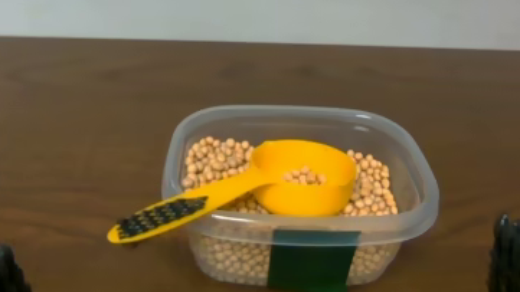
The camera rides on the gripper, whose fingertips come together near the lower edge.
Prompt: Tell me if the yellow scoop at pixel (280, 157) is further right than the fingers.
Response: Yes.

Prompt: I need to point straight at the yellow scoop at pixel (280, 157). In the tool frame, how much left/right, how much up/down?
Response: 2.4 cm to the right, 8.4 cm down.

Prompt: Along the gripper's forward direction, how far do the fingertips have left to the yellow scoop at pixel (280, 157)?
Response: About 19.9 cm.

